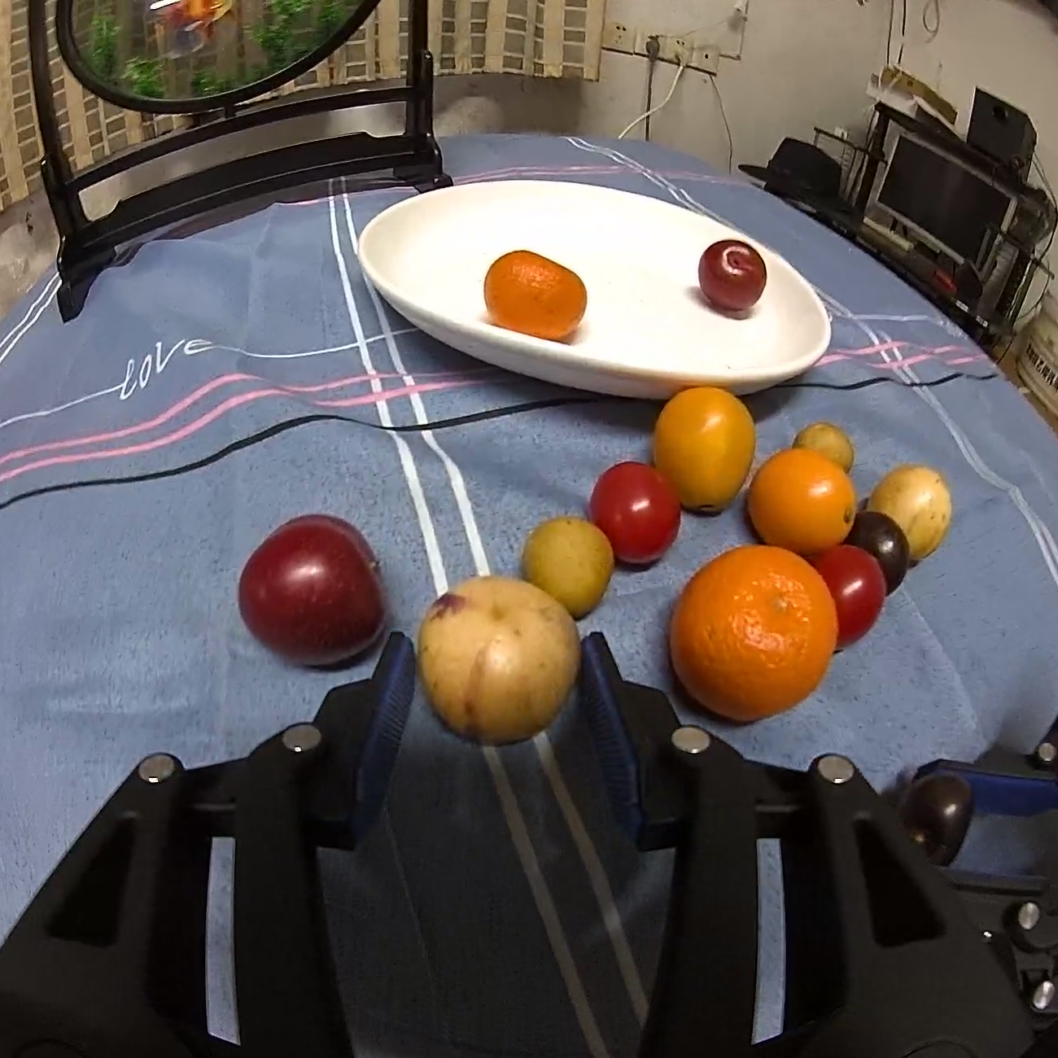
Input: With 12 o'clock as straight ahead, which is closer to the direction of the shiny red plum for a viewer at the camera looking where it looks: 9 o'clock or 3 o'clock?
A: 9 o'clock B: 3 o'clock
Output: B
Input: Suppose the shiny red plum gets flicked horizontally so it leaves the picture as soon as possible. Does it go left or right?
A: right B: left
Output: A
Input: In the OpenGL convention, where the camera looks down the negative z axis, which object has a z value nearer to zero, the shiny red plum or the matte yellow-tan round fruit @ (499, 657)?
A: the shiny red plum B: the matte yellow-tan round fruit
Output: B
